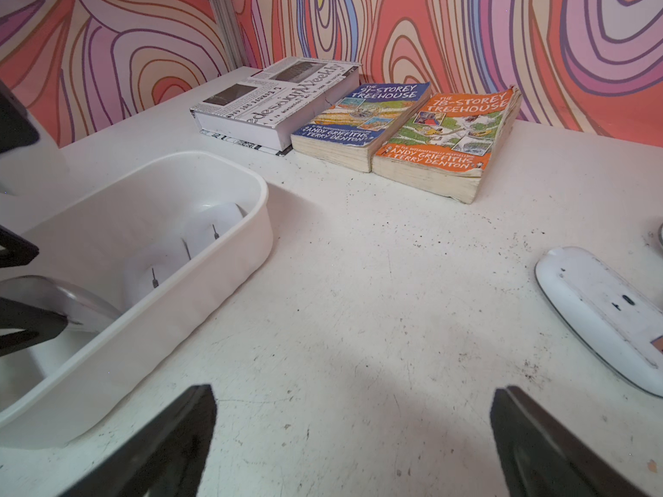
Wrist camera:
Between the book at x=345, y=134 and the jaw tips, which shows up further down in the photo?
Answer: The jaw tips
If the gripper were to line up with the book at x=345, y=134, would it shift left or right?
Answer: Left
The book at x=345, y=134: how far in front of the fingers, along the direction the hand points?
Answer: 34.3 cm
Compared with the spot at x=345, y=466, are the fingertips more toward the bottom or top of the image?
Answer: Top
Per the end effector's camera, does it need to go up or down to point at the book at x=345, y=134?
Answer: Up
